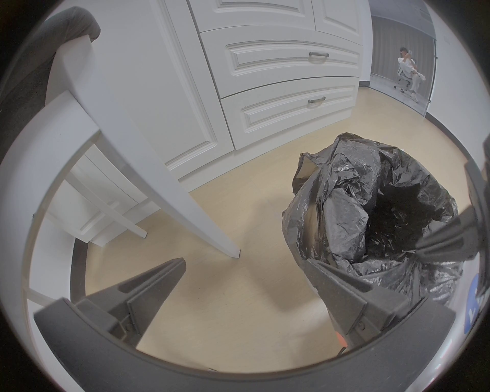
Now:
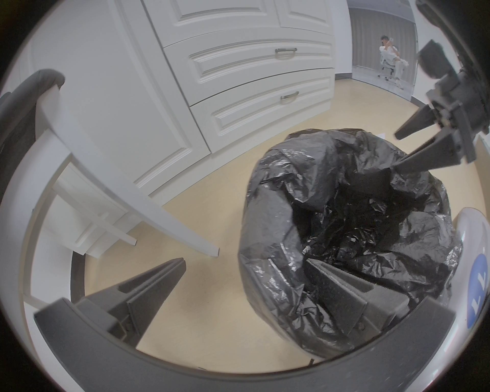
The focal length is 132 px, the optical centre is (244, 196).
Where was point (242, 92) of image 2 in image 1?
[273, 91]
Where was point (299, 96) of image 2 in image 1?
[325, 101]
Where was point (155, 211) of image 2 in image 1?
[196, 212]
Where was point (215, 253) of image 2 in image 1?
[237, 254]
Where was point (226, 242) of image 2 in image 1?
[247, 243]
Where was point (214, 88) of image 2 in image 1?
[248, 83]
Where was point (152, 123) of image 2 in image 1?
[179, 111]
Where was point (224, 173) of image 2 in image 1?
[245, 171]
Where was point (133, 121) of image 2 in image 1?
[158, 107]
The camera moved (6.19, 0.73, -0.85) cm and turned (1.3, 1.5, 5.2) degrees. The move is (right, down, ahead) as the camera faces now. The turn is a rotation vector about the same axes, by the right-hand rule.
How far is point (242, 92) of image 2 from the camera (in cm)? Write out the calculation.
Match in image 1: (273, 91)
Lens distortion: too large to triangulate
Depth ≈ 36.8 cm
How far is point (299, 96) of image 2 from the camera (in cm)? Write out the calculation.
Match in image 1: (325, 101)
Lens distortion: too large to triangulate
Depth ≈ 48.2 cm
